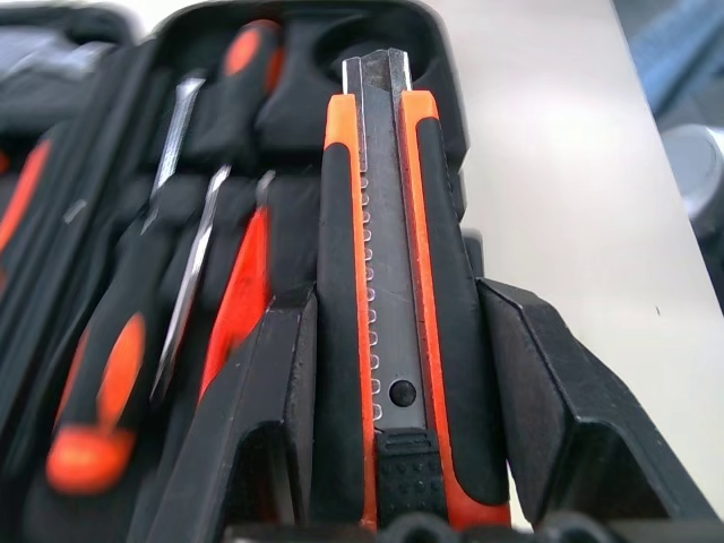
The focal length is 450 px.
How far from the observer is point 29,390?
5.35 inches

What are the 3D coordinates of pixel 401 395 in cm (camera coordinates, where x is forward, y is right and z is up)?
(8.2, 0.7, -2.2)

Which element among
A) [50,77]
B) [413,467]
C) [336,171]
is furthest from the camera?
[50,77]

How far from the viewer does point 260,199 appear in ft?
0.552

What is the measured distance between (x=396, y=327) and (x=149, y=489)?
0.092m

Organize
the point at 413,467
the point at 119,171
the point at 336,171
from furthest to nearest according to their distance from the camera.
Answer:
the point at 119,171
the point at 336,171
the point at 413,467

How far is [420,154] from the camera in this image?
0.108 m

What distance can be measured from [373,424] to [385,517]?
0.015 m

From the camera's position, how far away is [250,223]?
163 millimetres

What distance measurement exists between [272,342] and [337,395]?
0.055ft

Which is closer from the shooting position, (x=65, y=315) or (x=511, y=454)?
(x=511, y=454)

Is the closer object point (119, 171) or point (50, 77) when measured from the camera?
point (119, 171)

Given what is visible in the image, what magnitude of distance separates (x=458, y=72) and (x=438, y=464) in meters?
0.207

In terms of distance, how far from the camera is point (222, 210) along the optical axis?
0.544ft

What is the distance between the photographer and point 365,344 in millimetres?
85

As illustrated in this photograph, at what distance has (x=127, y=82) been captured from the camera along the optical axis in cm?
19.8

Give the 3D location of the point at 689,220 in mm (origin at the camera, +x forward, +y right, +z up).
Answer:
(178, 131, 22)

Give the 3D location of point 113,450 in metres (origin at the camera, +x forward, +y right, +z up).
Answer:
(0.128, -0.071, -0.051)

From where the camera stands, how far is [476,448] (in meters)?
0.074

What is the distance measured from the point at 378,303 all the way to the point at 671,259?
0.139 m

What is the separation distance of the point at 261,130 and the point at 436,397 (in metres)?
0.143

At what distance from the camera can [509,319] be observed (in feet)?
0.248

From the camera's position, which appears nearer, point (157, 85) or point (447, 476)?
point (447, 476)
